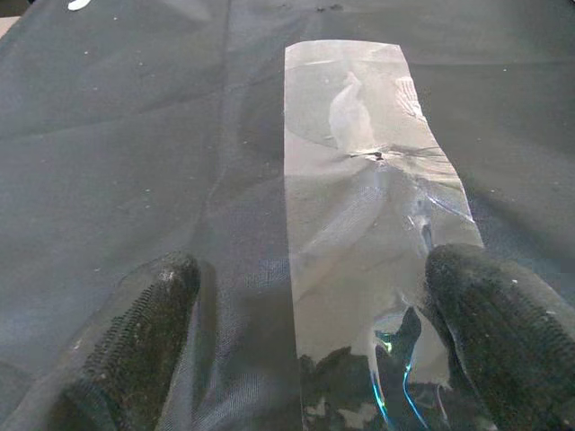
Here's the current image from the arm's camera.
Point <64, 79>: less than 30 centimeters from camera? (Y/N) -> Y
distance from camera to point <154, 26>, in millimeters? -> 218 millimeters
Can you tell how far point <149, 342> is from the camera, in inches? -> 2.8 inches
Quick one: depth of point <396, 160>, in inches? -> 5.2 inches
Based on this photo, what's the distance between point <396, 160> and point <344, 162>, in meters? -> 0.019 meters
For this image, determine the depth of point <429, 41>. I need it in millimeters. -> 180 millimeters
